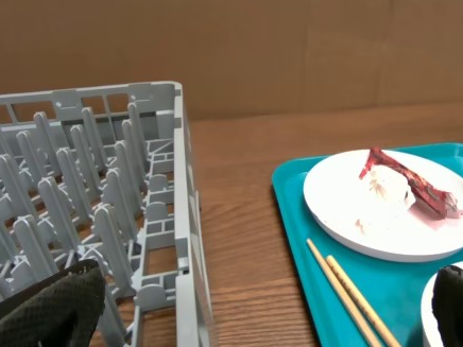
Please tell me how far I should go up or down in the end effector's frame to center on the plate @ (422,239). down by 14.8 cm
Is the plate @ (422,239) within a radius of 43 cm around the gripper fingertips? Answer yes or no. yes
